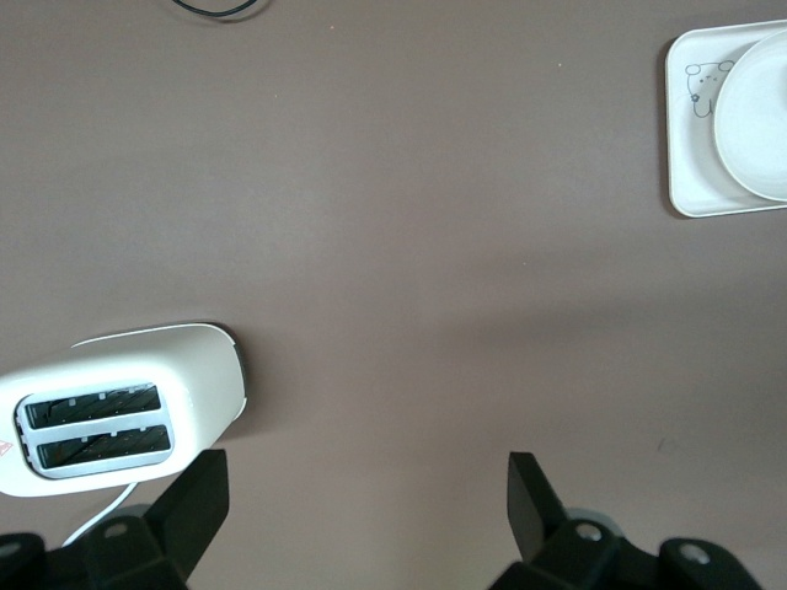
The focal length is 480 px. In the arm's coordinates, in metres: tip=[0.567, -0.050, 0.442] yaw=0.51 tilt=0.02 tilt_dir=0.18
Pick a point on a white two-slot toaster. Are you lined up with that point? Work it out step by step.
White two-slot toaster: at (124, 405)
Spot straight below the gripper: (383, 316)
Gap right in the picture ≈ -0.272 m
Gap up in the picture ≈ -0.072 m
Picture right, in the arm's axes = (cos(yaw), sin(yaw)) = (cos(0.51), sin(0.51)) = (0.873, 0.488)
Picture up, in the arm's axes = (-sin(yaw), cos(yaw)) = (-0.488, 0.873)
Move = gap right × picture right + gap up × picture up = -0.272 × (0.873, 0.488) + (-0.072) × (-0.488, 0.873) = (-0.202, -0.196) m
Goal = tip + move = (0.567, -0.050) + (-0.202, -0.196) = (0.365, -0.246) m
Distance to move = √((-0.202)² + (-0.196)²) = 0.281 m
Lined up (within 0.02 m)? 0.281 ≥ 0.02, so no
